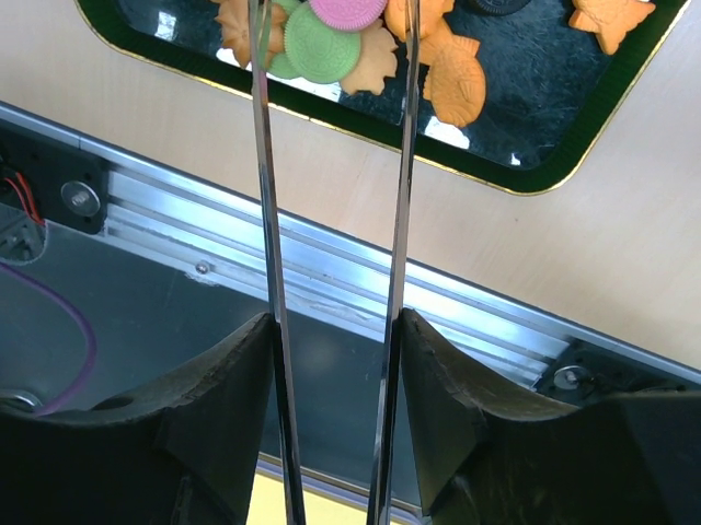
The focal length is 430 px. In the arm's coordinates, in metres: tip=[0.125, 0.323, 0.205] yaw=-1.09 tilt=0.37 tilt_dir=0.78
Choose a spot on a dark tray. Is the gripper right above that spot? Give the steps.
Dark tray: pixel (555, 90)
Going straight down, the gripper lands at: (373, 165)
Error right in the image ≈ 0.110 m
Error up in the image ≈ 0.052 m
Image right, in the arm's axes = (cos(yaw), sin(yaw)) = (cos(-1.09), sin(-1.09)) = (0.462, -0.887)
Image up, in the arm's axes = (-sin(yaw), cos(yaw)) = (0.887, 0.462)
Move = error right × image right + error up × image up = 0.110 × (0.462, -0.887) + 0.052 × (0.887, 0.462) = (0.097, -0.074) m
Target = tip + move = (0.125, 0.323) + (0.097, -0.074) = (0.222, 0.249) m
Length of the move = √(0.097² + (-0.074)²) = 0.122 m
Lined up (within 0.02 m)? 0.122 ≥ 0.02, so no
